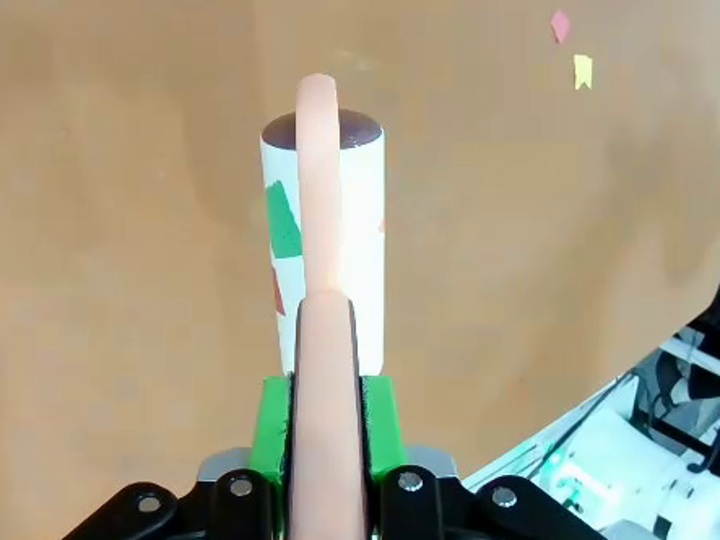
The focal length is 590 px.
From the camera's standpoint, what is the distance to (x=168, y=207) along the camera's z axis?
0.970ft

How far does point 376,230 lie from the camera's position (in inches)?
7.64

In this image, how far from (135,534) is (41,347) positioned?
217 mm

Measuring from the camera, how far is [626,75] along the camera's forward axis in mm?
485

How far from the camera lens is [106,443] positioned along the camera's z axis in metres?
0.313

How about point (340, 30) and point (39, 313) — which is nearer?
point (39, 313)

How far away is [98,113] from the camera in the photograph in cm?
26.1

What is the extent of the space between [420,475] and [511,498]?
2.0 centimetres

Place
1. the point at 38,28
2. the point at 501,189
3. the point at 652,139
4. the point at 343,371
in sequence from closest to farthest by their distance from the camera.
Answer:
1. the point at 343,371
2. the point at 38,28
3. the point at 501,189
4. the point at 652,139

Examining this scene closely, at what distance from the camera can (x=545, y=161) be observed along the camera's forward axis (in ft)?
1.476

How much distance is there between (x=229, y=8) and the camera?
28.1cm

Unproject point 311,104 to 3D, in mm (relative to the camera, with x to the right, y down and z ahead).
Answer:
(-13, -47, 162)

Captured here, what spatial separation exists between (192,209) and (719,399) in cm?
283.8

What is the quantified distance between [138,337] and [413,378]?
21.1 centimetres

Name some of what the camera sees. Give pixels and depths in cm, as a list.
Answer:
- table (47, 101): 24.5 cm
- white roller (325, 231): 16.3 cm

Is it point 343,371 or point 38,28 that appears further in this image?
point 38,28

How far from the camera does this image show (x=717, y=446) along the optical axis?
6.182 ft

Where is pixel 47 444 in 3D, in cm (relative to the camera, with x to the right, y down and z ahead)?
(-17.5, 10.1, 29.2)
